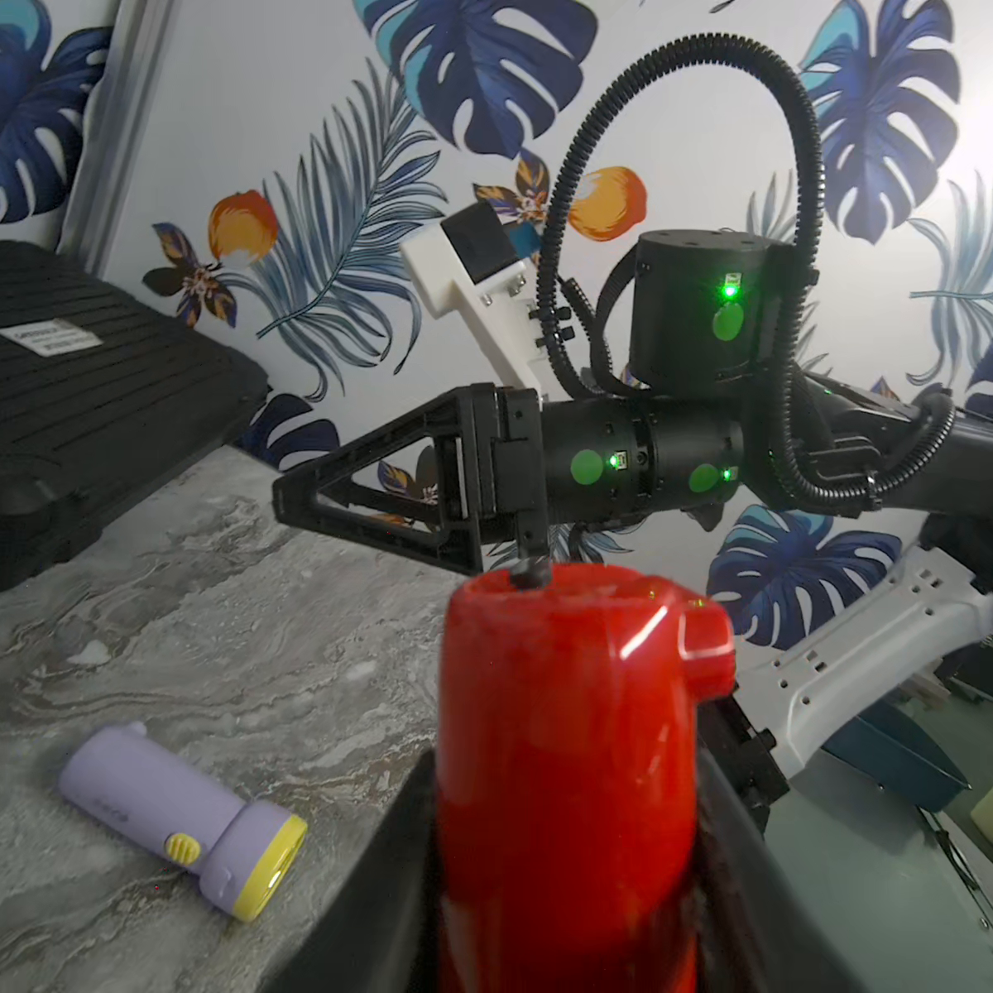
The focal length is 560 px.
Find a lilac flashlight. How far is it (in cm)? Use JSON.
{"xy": [127, 780], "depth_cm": 28.9}
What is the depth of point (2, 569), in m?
0.34
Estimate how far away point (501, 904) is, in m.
0.07
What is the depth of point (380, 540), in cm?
22.9
